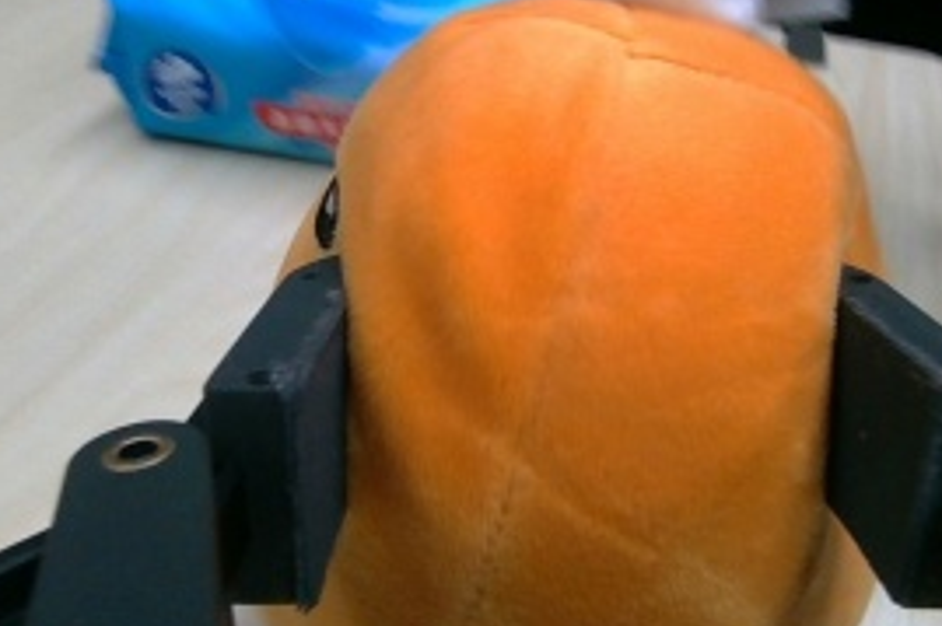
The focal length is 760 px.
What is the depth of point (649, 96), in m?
0.085
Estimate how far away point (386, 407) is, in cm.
8.1
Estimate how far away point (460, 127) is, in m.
0.085
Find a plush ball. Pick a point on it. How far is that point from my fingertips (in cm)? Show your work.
Where the fingertips would meet: at (572, 306), depth ≈ 11.4 cm
Plush ball: at (604, 204), depth ≈ 8.1 cm
Forward = object depth - fingertip depth = 8.1 - 11.4 = -3.3 cm
Right of the fingertips ≈ 0.1 cm
Down from the fingertips ≈ -1.3 cm
Total distance = √(forward² + right² + down²) = √((-3.3)² + 0.1² + (-1.3)²) = 3.5 cm
